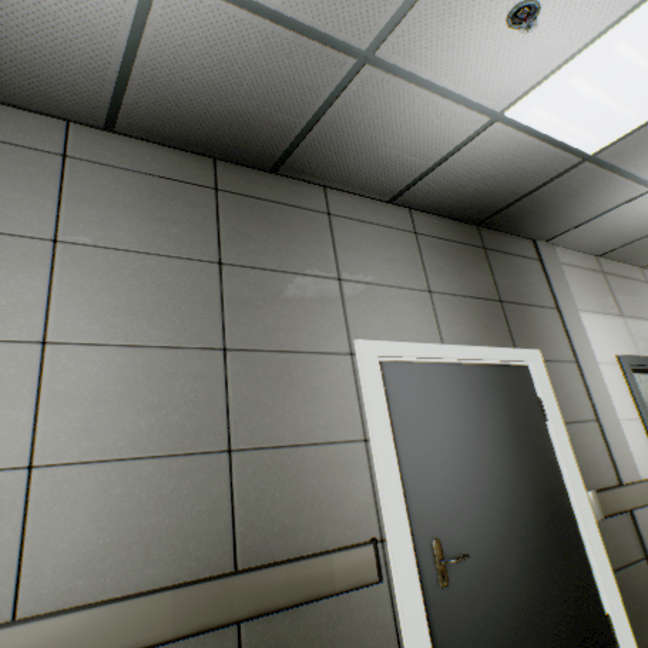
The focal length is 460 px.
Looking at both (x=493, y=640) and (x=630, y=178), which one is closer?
(x=493, y=640)

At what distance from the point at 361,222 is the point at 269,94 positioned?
3.98 ft

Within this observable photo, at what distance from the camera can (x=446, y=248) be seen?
3673 mm

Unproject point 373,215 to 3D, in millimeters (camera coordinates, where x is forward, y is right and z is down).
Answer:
(3314, 358, -809)

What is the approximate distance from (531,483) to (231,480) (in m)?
2.16

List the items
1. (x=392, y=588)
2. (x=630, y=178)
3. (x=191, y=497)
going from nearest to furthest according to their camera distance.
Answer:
(x=191, y=497), (x=392, y=588), (x=630, y=178)

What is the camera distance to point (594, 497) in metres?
3.56

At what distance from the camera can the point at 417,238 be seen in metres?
3.51

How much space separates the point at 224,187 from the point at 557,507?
3.06 m

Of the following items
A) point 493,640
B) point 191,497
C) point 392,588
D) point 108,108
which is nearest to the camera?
point 191,497

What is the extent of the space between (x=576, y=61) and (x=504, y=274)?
1.93 meters

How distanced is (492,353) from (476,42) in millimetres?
2144

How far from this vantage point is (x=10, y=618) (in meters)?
1.59

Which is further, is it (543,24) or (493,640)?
(493,640)

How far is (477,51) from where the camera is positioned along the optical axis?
217 cm

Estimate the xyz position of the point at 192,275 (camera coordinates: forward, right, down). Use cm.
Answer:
(235, -70, -26)

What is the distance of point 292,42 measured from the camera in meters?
1.95

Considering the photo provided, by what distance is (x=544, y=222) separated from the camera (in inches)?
163

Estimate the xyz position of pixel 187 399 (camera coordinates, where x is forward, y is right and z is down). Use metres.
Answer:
(2.14, -0.65, 0.34)

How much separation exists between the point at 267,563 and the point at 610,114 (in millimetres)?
3156

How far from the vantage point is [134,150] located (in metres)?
2.37

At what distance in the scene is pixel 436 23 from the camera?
1.98 meters

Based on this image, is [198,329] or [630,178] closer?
[198,329]
